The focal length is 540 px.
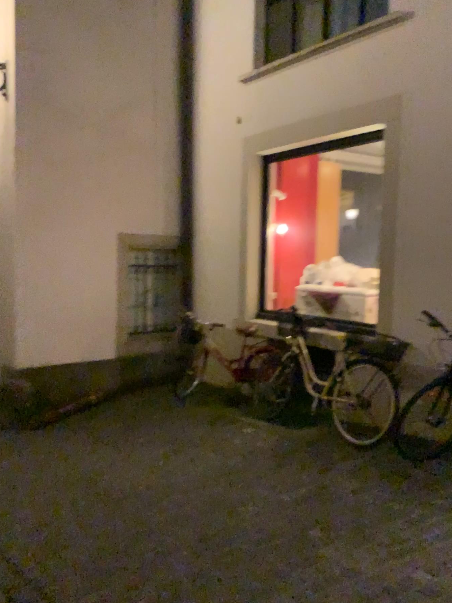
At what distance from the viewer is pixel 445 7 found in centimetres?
413

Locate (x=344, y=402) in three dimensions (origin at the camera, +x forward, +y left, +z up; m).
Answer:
(4.78, -1.04, -0.88)

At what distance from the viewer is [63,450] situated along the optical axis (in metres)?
4.94

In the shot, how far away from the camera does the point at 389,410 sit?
465 cm

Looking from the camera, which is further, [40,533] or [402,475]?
[402,475]

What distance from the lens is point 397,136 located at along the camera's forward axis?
451 cm

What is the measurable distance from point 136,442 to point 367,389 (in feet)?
6.94

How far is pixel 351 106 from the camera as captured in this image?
190 inches

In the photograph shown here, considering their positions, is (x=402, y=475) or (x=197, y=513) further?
(x=402, y=475)

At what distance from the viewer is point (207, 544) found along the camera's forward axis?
299 centimetres

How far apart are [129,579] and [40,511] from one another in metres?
1.18

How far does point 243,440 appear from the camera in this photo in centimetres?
481

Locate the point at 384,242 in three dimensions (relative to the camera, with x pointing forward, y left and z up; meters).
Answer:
(4.68, -1.38, 0.51)

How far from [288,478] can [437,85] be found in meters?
3.21

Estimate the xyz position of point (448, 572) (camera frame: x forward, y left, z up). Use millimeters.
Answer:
(2592, -1051, -1278)

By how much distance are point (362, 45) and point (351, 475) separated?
11.8ft

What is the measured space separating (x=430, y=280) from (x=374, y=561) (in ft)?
7.68

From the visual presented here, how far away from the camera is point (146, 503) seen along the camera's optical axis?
360 cm

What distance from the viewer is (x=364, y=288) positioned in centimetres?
494

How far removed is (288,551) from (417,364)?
214 centimetres
